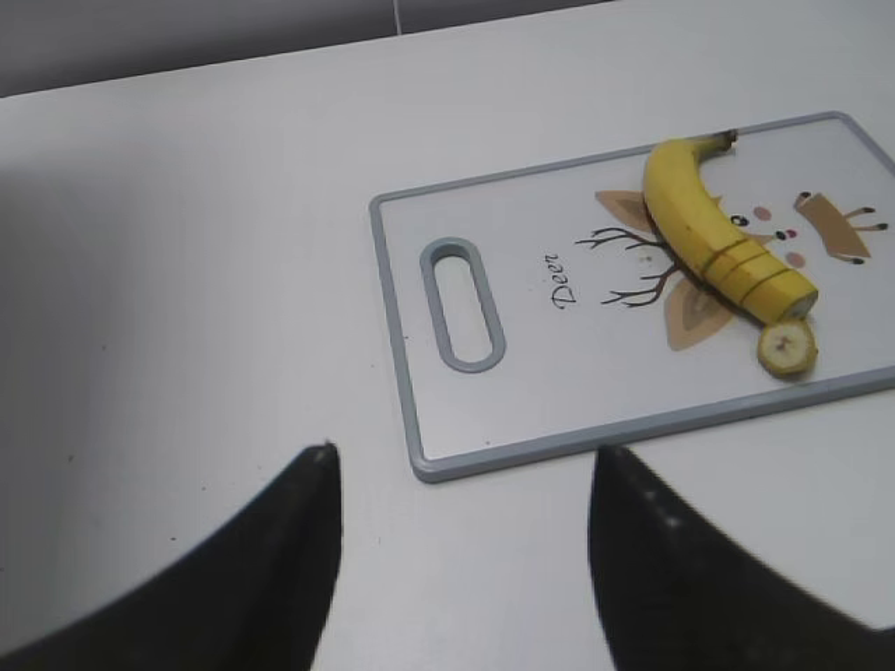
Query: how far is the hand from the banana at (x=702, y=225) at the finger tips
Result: The banana at (x=702, y=225) is located 33.3 cm from the end effector's fingertips.
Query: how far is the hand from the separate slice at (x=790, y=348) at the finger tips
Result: The separate slice at (x=790, y=348) is located 31.1 cm from the end effector's fingertips.
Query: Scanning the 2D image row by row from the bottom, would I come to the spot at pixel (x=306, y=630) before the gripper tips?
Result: Yes.
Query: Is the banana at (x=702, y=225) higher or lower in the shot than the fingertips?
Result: The banana at (x=702, y=225) is higher in the shot.
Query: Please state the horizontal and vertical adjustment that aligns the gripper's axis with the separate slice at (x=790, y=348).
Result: To center the separate slice at (x=790, y=348) on the tool axis, the gripper moves 17.8 cm right and 7.6 cm down.
